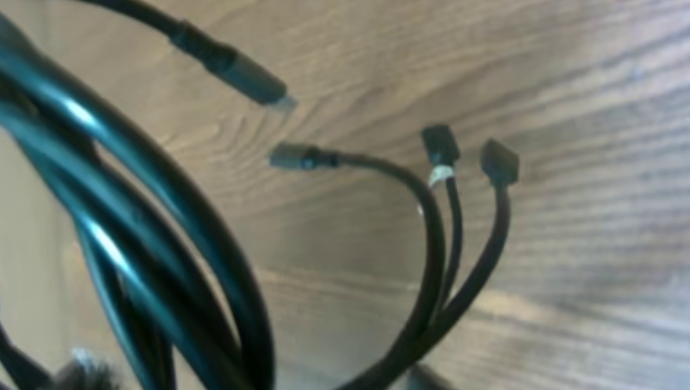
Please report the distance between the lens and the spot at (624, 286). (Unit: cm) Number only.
26.5
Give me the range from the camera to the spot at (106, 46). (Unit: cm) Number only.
65.3
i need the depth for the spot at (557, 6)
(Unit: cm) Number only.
27.6
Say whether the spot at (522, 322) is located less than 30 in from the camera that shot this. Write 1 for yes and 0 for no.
1
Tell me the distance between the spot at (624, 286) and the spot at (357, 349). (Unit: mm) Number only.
175
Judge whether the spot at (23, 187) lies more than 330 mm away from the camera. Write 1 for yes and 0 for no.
1
